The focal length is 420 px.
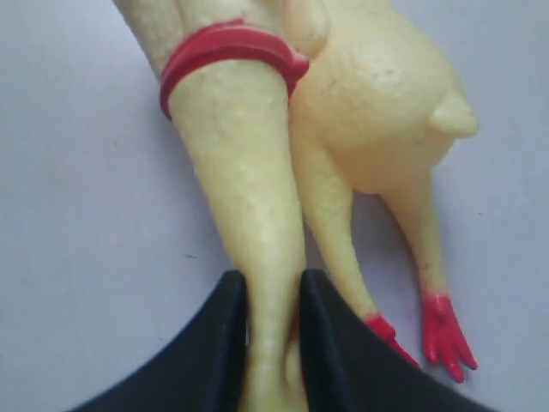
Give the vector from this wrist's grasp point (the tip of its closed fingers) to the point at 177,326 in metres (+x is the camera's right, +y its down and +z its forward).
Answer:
(-0.051, 0.043, 0.109)

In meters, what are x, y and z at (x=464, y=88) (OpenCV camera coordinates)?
(0.121, -0.063, 0.271)

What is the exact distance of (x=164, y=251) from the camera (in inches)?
9.32

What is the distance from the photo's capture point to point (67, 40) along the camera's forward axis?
0.259 m

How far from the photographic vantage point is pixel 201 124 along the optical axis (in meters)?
0.137

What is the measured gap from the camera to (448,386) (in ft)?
0.208

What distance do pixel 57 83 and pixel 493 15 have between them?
28.2cm

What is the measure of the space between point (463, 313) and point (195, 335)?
20.3cm

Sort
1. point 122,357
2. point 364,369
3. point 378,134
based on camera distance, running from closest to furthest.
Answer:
point 364,369 → point 378,134 → point 122,357

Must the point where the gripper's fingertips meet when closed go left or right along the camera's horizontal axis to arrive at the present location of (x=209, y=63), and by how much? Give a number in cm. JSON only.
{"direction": "left", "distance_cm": 2.0}

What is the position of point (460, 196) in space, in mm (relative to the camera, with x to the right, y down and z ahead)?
(112, 5, 255)

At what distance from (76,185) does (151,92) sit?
0.070 m

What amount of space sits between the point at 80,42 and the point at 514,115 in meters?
0.273

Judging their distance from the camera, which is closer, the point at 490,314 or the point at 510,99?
the point at 490,314

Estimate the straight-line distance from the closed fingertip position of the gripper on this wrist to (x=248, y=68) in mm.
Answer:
74

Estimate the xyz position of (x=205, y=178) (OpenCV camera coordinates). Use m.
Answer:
(-0.022, -0.003, 0.137)

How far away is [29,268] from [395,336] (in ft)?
0.656

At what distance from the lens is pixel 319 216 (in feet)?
0.619

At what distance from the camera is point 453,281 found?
24.3cm

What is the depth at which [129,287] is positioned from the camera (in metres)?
0.232

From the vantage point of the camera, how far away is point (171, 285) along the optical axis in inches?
9.18

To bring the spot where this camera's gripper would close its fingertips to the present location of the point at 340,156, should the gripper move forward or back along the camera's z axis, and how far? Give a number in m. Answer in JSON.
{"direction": "forward", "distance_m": 0.059}

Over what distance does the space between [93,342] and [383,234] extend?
16.9 cm

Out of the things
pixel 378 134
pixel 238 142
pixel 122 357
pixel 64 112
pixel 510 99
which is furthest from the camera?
pixel 510 99

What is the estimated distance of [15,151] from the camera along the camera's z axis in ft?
0.798

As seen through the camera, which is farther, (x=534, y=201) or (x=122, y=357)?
(x=534, y=201)
